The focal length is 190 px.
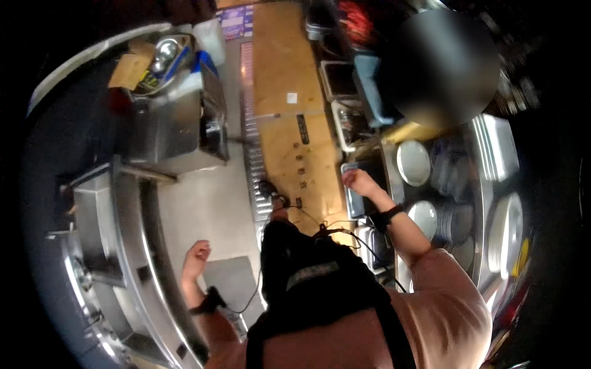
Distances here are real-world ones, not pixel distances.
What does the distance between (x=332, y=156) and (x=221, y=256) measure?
1.151m

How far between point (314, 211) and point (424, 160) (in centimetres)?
82.4

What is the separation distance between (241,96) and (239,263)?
4.901ft

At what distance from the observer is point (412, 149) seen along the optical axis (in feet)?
2.805

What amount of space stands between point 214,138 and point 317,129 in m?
0.798

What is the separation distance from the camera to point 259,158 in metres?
1.419

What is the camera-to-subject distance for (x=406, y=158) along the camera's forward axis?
2.805 ft

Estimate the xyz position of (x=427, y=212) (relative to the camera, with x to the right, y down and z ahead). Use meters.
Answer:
(0.555, 0.128, 0.735)

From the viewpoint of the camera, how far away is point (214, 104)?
1231mm

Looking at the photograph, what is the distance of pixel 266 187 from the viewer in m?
1.395

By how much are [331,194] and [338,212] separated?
141 mm

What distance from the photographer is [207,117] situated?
120.8 centimetres

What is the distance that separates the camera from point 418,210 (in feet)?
2.397

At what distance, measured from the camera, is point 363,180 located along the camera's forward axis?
1.632ft

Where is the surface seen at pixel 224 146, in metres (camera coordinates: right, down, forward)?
(-0.597, -0.273, 1.269)

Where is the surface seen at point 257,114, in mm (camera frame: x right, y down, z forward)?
(-403, -585, 1462)

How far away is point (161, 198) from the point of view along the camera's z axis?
1165 millimetres
